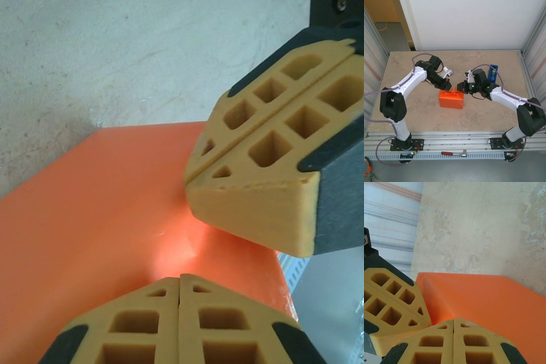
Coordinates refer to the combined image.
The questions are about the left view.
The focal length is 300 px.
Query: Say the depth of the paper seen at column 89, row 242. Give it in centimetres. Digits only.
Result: 9.9
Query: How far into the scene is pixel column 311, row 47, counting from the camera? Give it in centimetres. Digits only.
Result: 9.3
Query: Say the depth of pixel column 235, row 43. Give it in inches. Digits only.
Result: 13.0
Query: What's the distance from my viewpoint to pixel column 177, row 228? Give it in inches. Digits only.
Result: 4.0
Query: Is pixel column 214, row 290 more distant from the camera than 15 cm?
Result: no
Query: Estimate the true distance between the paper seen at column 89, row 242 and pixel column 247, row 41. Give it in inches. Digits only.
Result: 12.7
